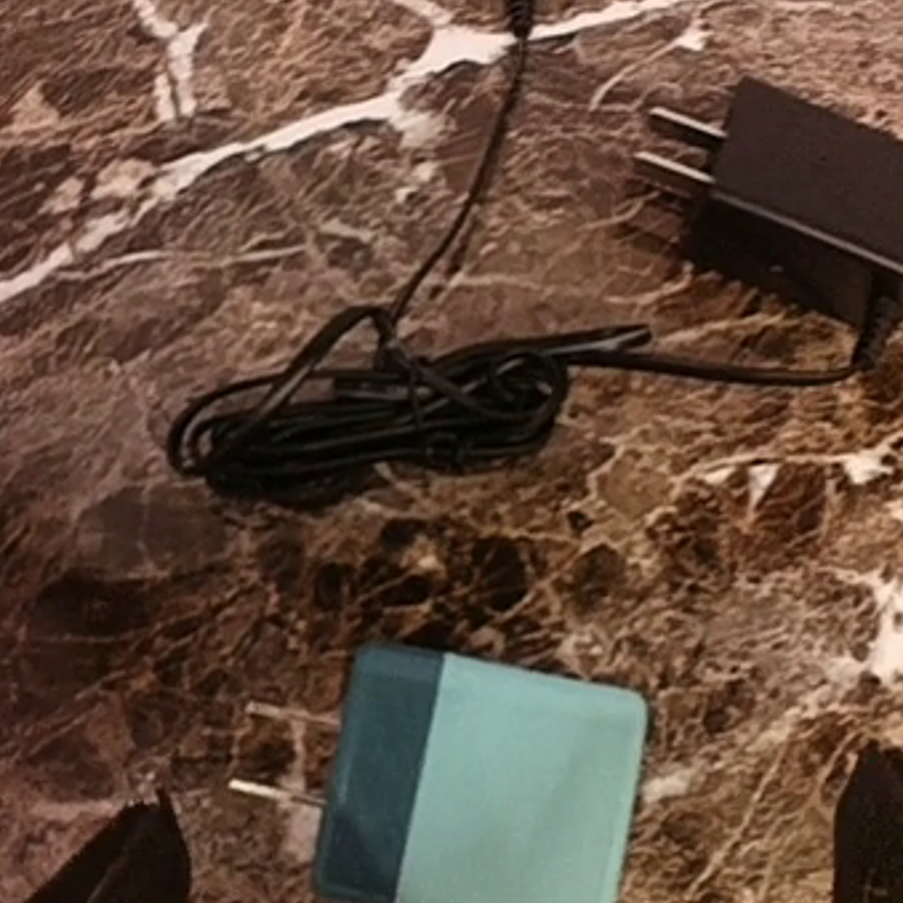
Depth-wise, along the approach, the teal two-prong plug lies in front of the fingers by 0.9 inches.
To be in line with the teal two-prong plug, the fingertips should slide 0.1 inches to the right.
